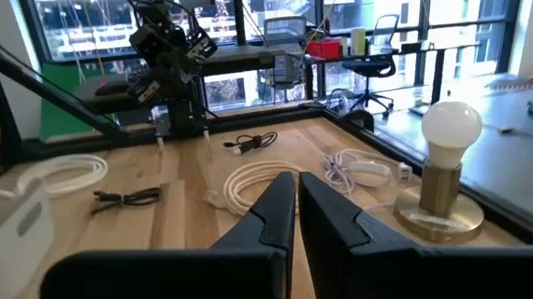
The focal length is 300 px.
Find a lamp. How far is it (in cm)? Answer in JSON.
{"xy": [438, 213], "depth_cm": 36.2}
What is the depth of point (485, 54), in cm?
465.9
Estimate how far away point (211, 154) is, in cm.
63.7
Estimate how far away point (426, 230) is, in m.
0.348
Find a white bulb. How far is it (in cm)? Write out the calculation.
Position in the image: (453, 122)
Endpoints: (428, 158), (466, 103)
Size in pixels = sqrt((466 - 428)**2 + (158 - 103)**2) = 67 px
Actual size ~ 7.2 cm
Depth = focal length * actual size / size in pixels = 300 * 7.2 / 67 = 32.2 cm
